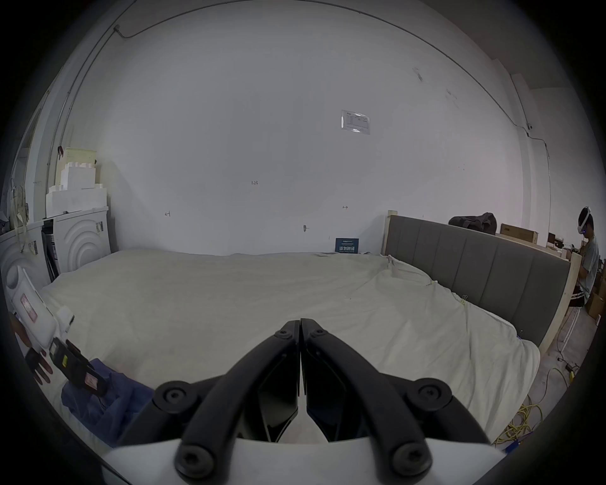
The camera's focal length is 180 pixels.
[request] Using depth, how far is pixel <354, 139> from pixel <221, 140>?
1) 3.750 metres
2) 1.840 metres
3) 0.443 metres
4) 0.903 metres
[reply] 4
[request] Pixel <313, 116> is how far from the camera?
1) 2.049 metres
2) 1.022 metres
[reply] 2
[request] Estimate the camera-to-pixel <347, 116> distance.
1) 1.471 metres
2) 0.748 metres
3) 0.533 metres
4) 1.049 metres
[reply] 4
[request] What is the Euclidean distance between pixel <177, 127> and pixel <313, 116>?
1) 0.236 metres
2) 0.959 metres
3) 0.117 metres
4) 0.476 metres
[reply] 2
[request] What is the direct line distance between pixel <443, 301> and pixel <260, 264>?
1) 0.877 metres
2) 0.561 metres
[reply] 1
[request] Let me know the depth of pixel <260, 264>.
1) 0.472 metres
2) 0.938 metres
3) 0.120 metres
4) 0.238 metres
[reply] 2
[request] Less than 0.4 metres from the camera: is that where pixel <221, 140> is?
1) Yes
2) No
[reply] 2
